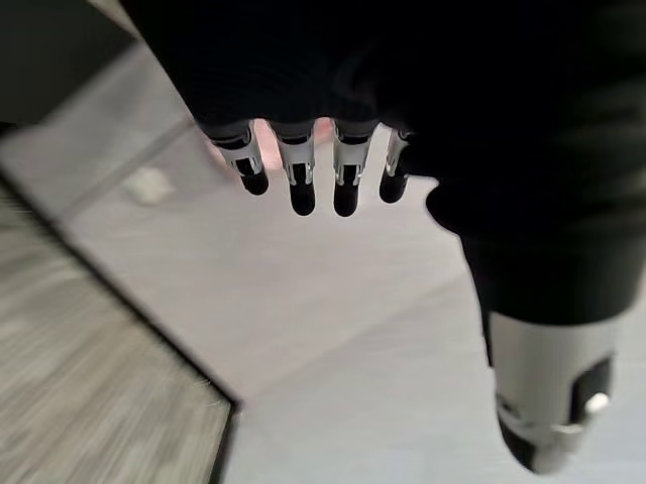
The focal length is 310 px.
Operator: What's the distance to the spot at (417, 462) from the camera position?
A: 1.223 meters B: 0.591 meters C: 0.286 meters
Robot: B: 0.591 meters
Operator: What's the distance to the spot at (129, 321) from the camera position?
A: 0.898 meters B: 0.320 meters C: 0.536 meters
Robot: A: 0.898 meters
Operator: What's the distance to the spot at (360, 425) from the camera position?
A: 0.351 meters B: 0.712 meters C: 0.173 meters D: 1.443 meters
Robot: B: 0.712 meters
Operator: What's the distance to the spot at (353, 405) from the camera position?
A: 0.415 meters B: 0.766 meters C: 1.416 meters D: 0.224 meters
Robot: B: 0.766 meters
